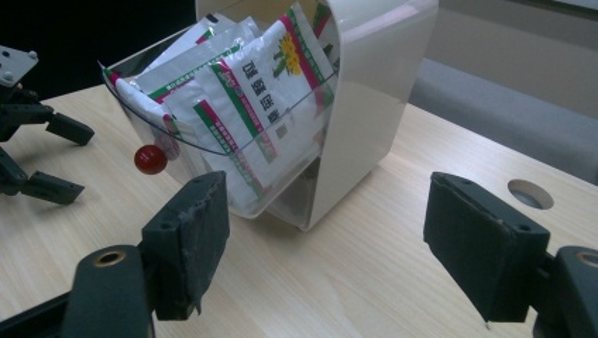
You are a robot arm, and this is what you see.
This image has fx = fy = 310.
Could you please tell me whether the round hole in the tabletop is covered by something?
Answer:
No, it is uncovered.
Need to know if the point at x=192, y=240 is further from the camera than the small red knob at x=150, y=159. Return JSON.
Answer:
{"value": false}
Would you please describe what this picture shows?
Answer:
A white container with a clear, tilted-open front and a red knob sits on a light wooden surface, holding white packets with green and pink stripes, with dark gripper fingers in the foreground and another dark mechanical device at the left edge.
